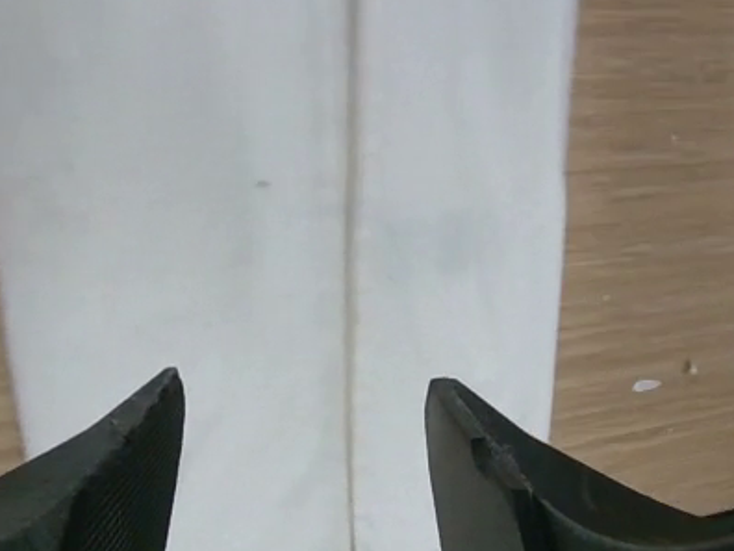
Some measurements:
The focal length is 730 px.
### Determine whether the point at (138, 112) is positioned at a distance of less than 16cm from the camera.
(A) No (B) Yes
(A) No

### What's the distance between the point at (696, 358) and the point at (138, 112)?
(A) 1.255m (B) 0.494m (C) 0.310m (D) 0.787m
(C) 0.310m

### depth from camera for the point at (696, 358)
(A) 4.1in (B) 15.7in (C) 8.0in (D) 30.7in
(B) 15.7in

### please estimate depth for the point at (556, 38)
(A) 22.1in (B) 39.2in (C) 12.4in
(C) 12.4in

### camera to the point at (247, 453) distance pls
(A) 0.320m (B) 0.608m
(A) 0.320m

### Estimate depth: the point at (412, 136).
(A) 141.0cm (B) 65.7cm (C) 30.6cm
(C) 30.6cm

